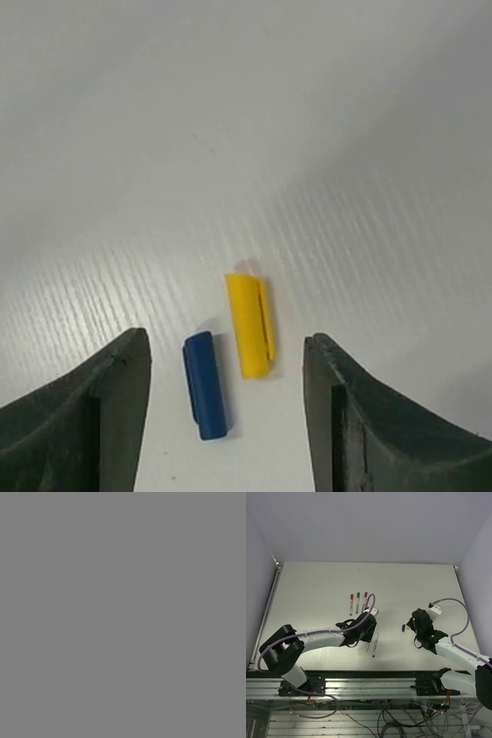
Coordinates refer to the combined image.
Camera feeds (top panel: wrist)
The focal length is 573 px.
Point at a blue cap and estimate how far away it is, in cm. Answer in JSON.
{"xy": [205, 385], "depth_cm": 22.5}
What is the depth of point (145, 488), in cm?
23.7
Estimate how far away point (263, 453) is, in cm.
22.3
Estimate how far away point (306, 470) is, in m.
0.217
